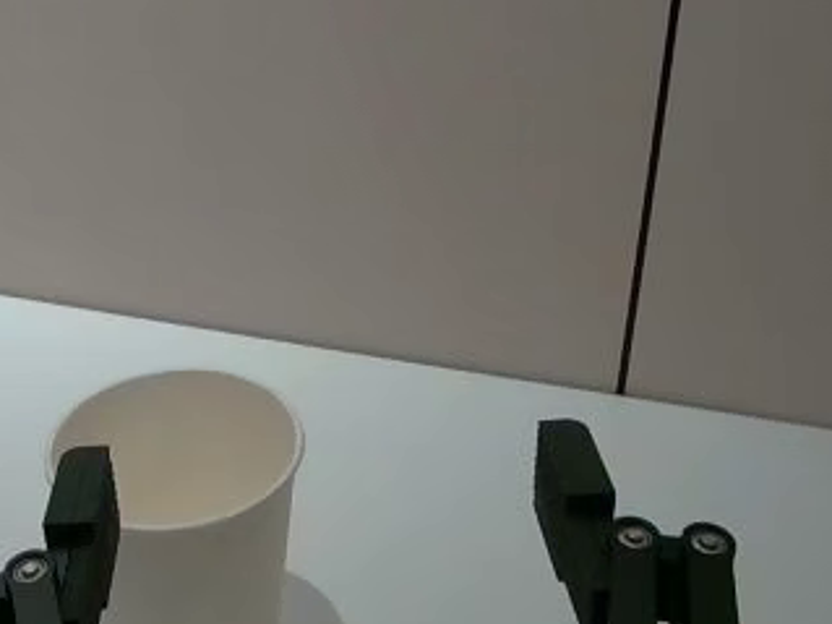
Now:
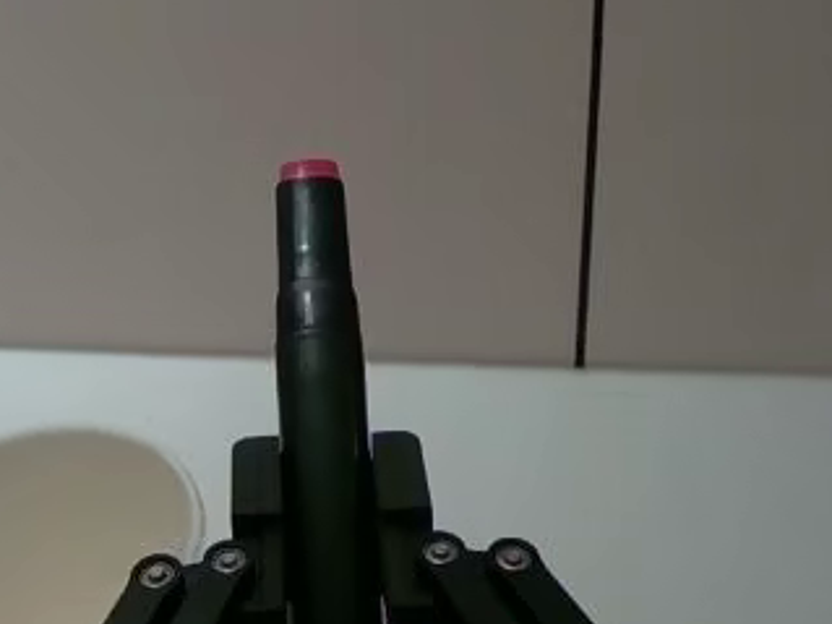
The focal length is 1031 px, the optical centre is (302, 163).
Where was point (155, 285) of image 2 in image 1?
[276, 280]
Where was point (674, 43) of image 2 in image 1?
[727, 132]
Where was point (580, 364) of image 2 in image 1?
[621, 391]
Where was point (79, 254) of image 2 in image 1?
[217, 247]
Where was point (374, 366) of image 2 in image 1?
[449, 370]
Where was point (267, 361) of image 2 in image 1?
[360, 354]
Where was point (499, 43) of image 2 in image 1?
[581, 115]
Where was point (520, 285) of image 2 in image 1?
[580, 317]
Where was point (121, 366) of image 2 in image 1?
[240, 343]
